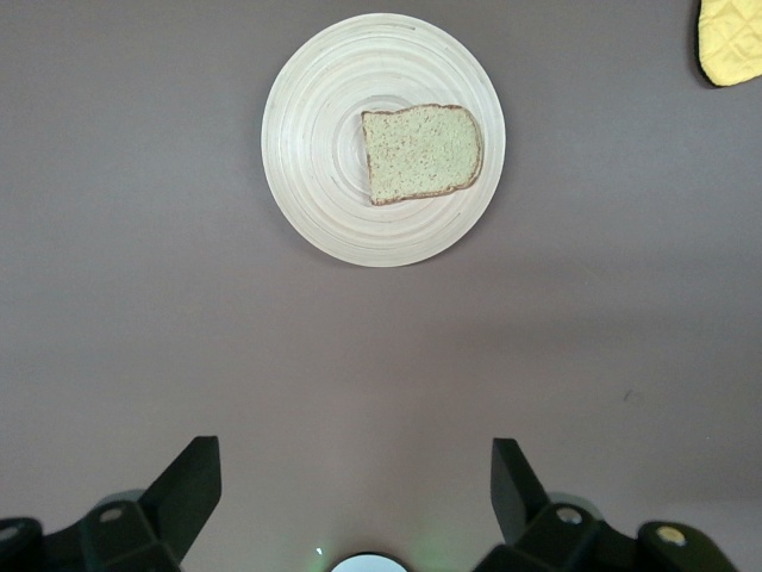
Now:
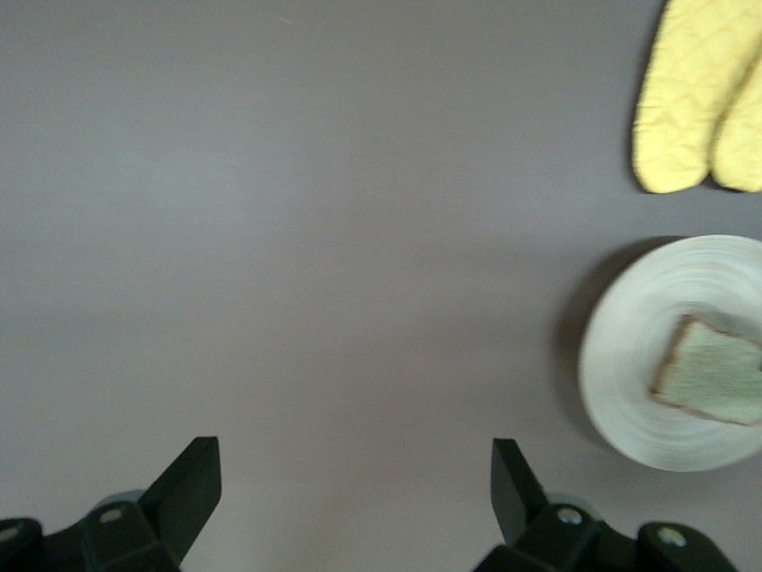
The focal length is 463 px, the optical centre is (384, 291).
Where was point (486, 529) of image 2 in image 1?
[571, 426]
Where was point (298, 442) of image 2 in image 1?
[392, 350]
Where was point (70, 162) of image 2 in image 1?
[182, 109]
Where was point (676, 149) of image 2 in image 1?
[742, 38]
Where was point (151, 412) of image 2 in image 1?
[262, 330]
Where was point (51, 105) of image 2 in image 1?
[164, 60]
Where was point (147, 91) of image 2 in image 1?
[243, 38]
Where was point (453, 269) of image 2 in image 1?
[526, 178]
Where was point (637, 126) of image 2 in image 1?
[702, 21]
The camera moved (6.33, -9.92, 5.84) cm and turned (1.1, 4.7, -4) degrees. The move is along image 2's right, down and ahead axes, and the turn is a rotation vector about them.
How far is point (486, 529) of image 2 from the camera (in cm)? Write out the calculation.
Same point in image 1: (571, 426)
Lens distortion: small
Without the rotation = (571, 426) rotated by (-1.1, -4.7, 4) degrees = (519, 443)
Parallax in y = 443 - 529 = -86 px
Pixels from centre = 443 - 291 = 152 px
Depth = (focal length · move down - pixels from centre · move ahead) / parallax = (463 · (-9.92) - 152 · 5.84) / (-86) = (-4592.96 - 887.68) / (-86) = -5480.64 / (-86) = 63.7 cm
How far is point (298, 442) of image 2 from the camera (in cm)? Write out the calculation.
Same point in image 1: (392, 350)
Lens distortion: small
Without the rotation = (392, 350) rotated by (-1.1, -4.7, 4) degrees = (350, 358)
Parallax in y = 358 - 442 = -84 px
Pixels from centre = 358 - 291 = 67 px
Depth = (focal length · move down - pixels from centre · move ahead) / parallax = (463 · (-9.92) - 67 · 5.84) / (-84) = (-4592.96 - 391.28) / (-84) = -4984.24 / (-84) = 59.3 cm
